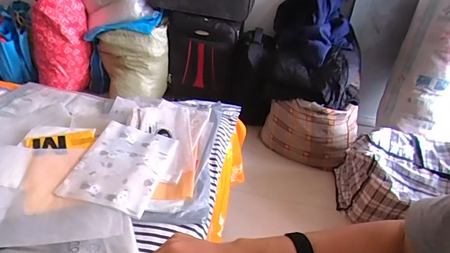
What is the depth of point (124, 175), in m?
0.827
